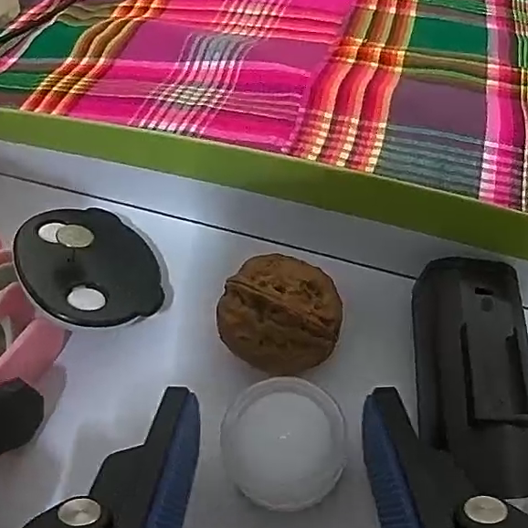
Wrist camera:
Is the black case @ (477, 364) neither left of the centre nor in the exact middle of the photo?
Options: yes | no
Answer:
yes
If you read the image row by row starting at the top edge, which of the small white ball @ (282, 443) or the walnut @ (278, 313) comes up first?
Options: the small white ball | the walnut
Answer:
the walnut
